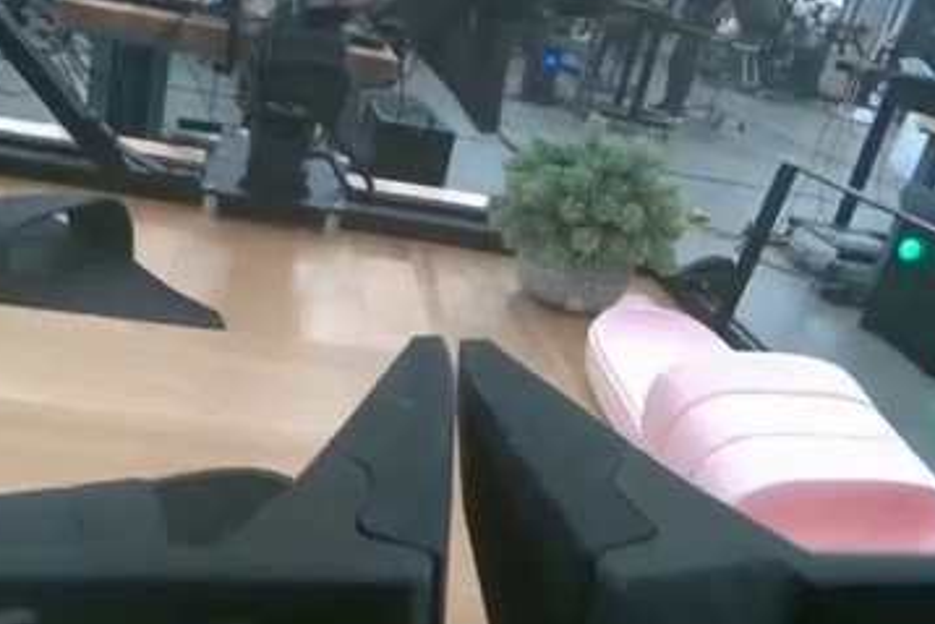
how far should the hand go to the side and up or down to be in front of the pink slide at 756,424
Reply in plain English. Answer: About 5.2 inches to the right and 4.6 inches down.
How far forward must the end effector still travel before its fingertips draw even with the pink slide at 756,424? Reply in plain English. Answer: Roughly 7.0 inches ahead of the tips.
